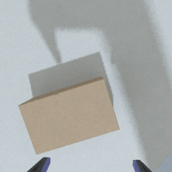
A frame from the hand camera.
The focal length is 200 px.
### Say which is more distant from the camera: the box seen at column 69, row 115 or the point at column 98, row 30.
point at column 98, row 30

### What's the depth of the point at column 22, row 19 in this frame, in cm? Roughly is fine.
28

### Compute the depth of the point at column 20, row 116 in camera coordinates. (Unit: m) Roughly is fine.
0.29

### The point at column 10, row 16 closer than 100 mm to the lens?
nope

